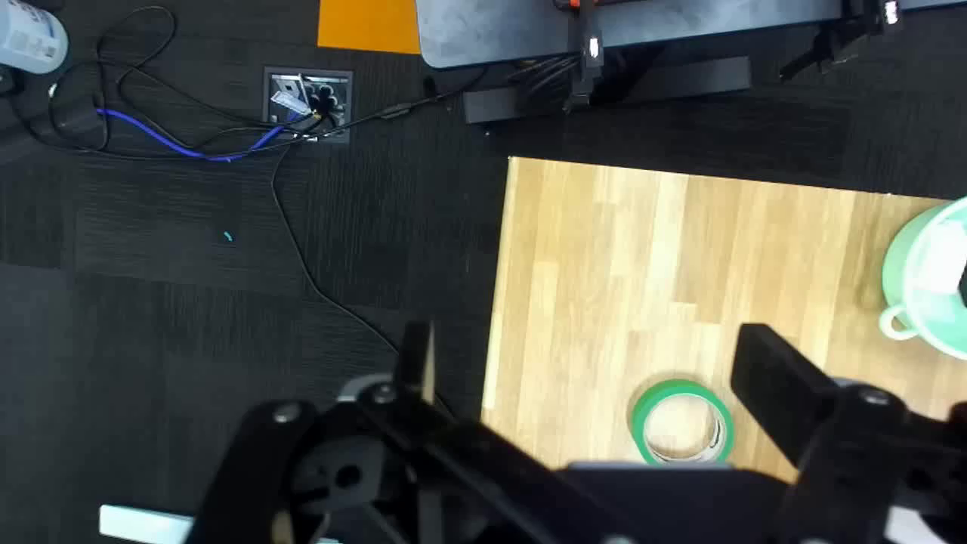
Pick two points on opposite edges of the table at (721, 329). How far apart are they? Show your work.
Actual size ≈ 45.7 cm
Endpoints: (492, 307), (935, 351)
Size in pixels = sqrt((935 - 492)^2 + (351 - 307)^2) = 445 px
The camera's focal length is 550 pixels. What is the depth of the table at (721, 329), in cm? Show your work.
Distance from the camera = focal length * actual size / size in pixels = 550 * 45.7 / 445 = 56.5 cm
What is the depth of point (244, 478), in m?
0.090
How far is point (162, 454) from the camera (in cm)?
150.3
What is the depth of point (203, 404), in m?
1.476
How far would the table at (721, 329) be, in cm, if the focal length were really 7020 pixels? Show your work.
Distance from the camera = focal length * actual size / size in pixels = 7020 * 45.7 / 445 = 720.9 cm
